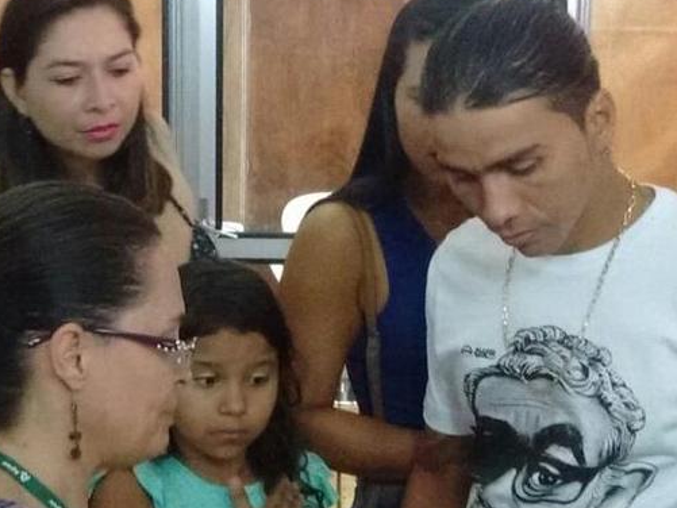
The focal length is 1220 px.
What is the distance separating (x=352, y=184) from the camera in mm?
1698

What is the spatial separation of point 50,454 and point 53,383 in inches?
2.4

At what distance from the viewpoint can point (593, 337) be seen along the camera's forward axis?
122 cm

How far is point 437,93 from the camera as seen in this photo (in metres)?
1.20

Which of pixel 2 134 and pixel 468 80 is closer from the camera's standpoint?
pixel 468 80

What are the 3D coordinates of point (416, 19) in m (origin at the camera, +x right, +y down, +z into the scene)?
(0.10, -0.30, 1.63)

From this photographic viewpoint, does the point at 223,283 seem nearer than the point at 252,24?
Yes

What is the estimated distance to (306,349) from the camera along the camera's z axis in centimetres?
163

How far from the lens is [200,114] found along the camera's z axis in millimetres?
3498

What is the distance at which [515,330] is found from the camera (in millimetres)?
1273

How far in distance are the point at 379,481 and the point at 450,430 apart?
0.29 m

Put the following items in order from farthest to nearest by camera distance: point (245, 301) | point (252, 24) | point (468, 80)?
1. point (252, 24)
2. point (245, 301)
3. point (468, 80)

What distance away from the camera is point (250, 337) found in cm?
158

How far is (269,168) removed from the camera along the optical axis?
140 inches

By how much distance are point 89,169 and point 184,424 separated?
407 mm

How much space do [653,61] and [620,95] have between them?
4.8 inches

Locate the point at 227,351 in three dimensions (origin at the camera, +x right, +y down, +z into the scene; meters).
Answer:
(-0.14, 0.13, 1.56)

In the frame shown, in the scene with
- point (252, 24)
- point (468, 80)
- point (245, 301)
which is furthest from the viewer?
point (252, 24)

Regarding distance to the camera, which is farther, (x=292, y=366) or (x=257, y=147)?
(x=257, y=147)

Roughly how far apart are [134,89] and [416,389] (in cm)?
57

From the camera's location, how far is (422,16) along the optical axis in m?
1.62

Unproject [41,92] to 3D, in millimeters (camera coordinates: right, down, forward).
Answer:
(-407, -222, 1660)

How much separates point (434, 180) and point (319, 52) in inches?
76.3
